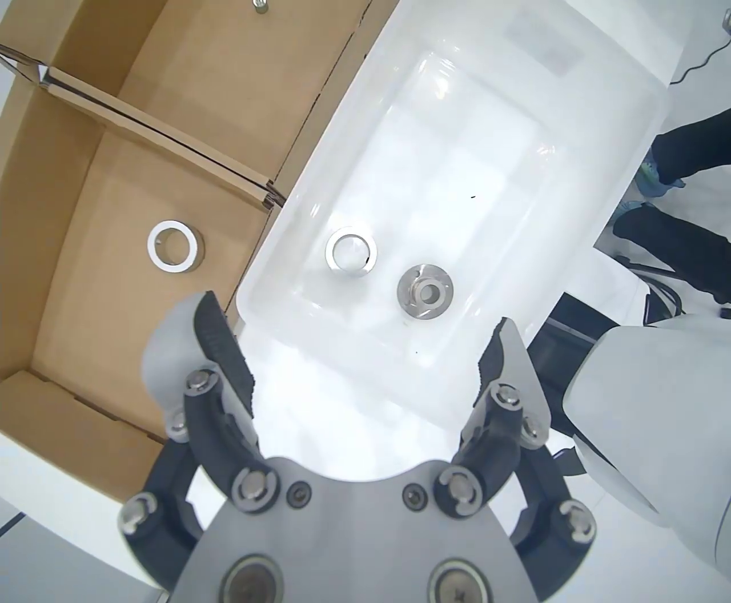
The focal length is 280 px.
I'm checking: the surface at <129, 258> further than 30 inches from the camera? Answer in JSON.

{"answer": false}

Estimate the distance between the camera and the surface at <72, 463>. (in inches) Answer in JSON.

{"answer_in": 9.5}

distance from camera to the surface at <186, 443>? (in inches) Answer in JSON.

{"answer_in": 3.0}

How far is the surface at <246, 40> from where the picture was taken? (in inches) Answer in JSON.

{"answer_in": 9.6}

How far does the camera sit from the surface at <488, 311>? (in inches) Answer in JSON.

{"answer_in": 11.4}

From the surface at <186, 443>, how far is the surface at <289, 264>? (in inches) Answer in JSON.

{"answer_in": 8.4}

